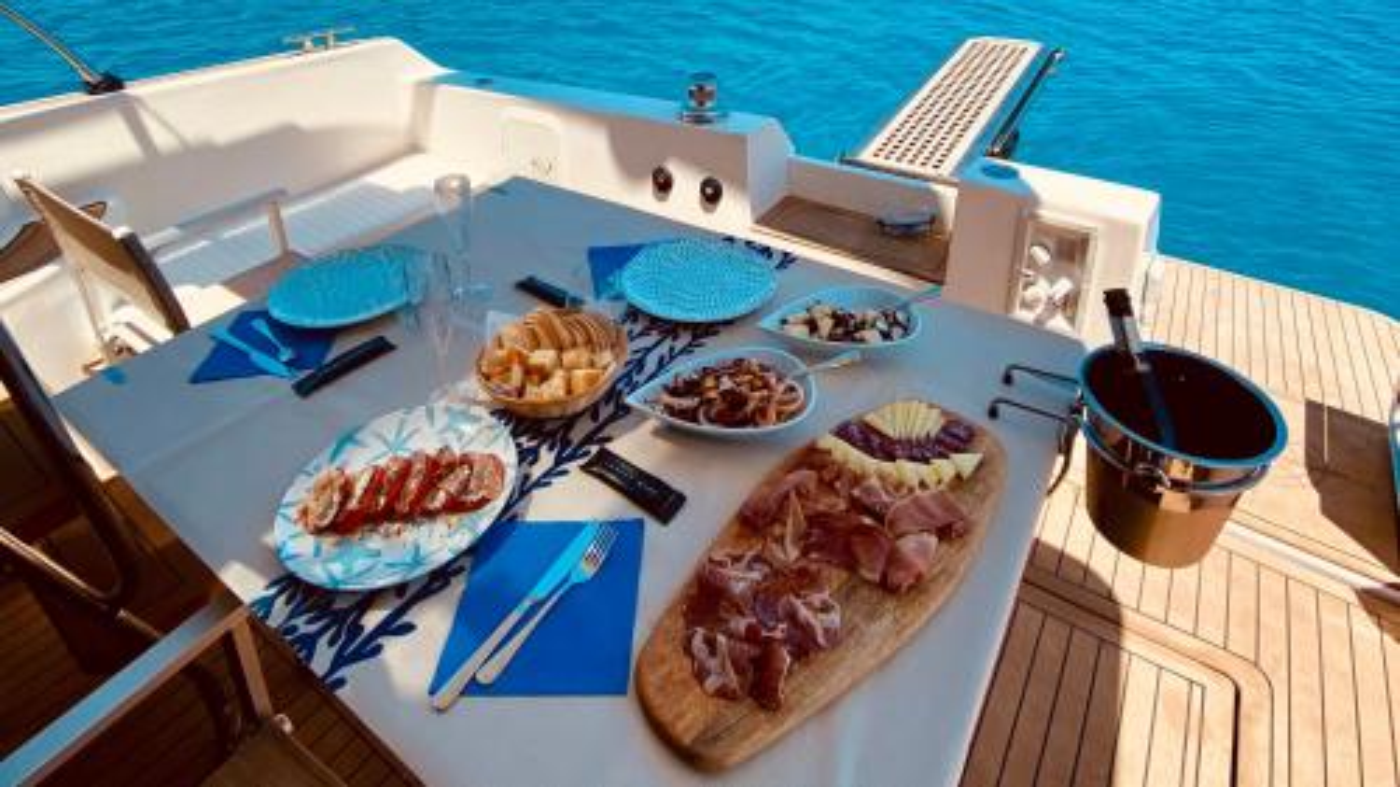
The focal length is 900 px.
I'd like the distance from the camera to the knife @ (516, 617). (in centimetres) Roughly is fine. about 79 cm
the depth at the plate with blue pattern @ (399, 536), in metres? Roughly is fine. about 0.86 m
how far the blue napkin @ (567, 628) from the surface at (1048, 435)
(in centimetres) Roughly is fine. about 56 cm
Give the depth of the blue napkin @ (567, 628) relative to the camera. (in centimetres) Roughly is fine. about 78 cm
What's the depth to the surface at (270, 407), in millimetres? about 1055 mm
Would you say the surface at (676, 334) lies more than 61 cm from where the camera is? yes
